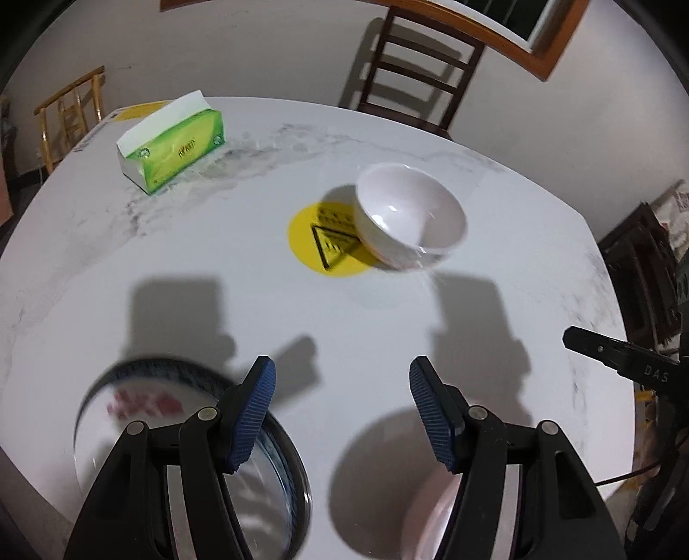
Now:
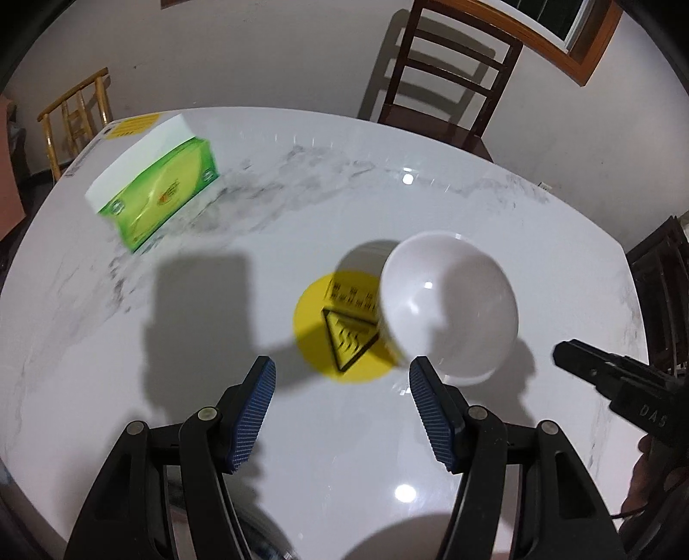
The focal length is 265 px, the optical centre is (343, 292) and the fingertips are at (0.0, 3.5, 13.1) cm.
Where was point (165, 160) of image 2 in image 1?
[186, 122]
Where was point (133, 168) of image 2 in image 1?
[158, 126]
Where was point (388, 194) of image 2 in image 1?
[362, 157]
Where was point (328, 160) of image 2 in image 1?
[313, 133]
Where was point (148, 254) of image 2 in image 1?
[164, 195]
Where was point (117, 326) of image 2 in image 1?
[131, 249]
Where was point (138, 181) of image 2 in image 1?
[162, 136]
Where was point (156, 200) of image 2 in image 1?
[176, 151]
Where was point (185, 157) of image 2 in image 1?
[202, 122]
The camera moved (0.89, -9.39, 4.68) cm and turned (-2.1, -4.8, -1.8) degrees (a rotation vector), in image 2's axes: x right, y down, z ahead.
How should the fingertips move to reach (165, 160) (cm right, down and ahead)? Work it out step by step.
Same point in image 1: (186, 122)
Lens distortion: too large to triangulate
Depth ≈ 19.3 cm
Right of the camera ≈ -17.5 cm
Down from the camera ≈ -13.0 cm
Offset = (right, down, depth) − fingertips = (-17.5, -13.0, 19.3) − (0.0, 3.5, 13.1) = (-17.5, -16.5, 6.2) cm
Between the fingers? no
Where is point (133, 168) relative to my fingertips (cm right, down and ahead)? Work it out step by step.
Same point in image 1: (158, 126)
Lens distortion: too large to triangulate
Depth ≈ 17.7 cm
Right of the camera ≈ -20.5 cm
Down from the camera ≈ -12.2 cm
Offset = (right, down, depth) − fingertips = (-20.5, -12.2, 17.7) − (0.0, 3.5, 13.1) = (-20.5, -15.7, 4.6) cm
Between the fingers? no
